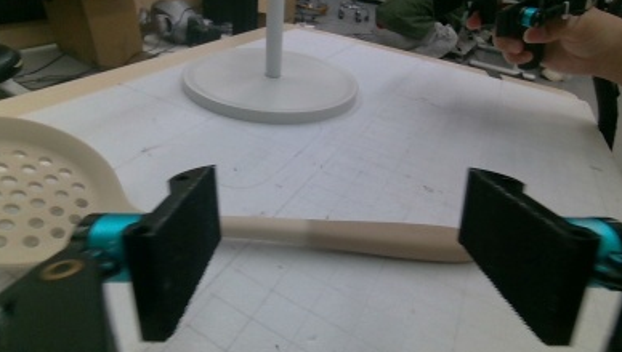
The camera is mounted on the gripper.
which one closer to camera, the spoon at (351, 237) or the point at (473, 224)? The point at (473, 224).
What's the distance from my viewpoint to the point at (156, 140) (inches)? 11.7 inches.
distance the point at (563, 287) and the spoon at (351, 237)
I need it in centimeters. 14.8 centimeters.
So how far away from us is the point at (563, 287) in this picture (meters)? 0.067 meters.
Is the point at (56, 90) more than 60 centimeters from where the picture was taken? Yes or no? No.
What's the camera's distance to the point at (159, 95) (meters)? 0.369 meters.
